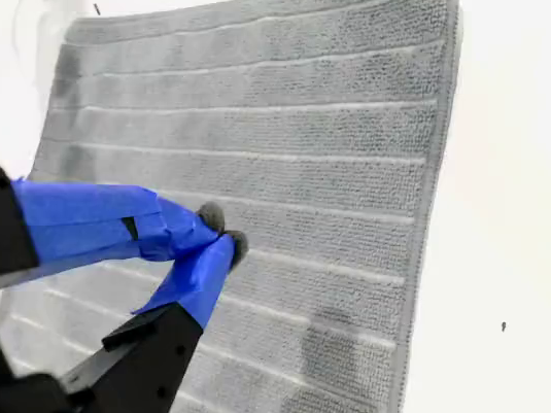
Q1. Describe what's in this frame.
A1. A black gripper with blue-wrapped, dark-tipped fingers is over a grey striped cloth laid flat on a white surface.

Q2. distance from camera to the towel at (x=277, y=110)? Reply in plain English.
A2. The depth is 23.1 cm.

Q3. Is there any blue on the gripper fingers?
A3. Yes, the fingers are wrapped in blue.

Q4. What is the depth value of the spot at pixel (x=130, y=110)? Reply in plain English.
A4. Around 29.4 cm.

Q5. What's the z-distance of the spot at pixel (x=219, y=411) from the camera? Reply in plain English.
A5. It's about 21.3 cm away.

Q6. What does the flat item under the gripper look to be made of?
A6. Soft terry-like fabric

